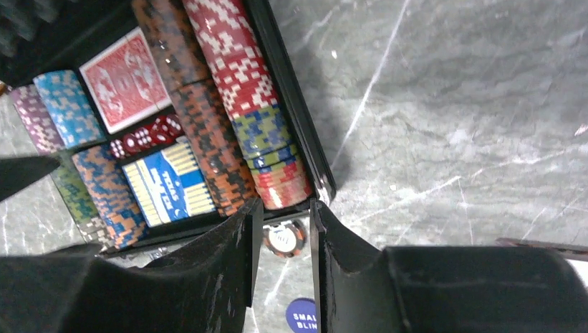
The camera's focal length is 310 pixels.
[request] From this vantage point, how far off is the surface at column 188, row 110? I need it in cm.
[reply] It's 23.0 centimeters away.
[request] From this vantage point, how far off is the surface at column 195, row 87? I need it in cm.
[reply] It's 22.7 centimeters away.
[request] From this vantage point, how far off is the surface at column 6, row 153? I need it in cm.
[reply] It's 42.2 centimeters away.
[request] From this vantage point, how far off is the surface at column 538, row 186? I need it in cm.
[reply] It's 20.0 centimeters away.
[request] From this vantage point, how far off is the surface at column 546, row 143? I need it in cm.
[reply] It's 19.2 centimeters away.
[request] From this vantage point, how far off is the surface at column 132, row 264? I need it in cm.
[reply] It's 38.5 centimeters away.
